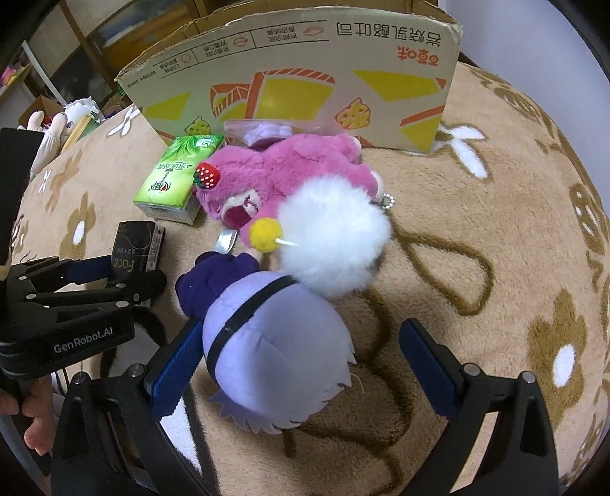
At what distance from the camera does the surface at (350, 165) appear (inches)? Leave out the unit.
5.1
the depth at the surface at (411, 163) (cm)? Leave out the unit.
15.3
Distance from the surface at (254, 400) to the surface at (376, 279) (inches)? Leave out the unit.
3.5
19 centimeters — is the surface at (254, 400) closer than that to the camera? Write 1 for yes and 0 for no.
1
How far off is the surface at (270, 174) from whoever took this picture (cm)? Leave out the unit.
12.7
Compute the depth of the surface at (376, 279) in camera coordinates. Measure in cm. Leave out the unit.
12.9
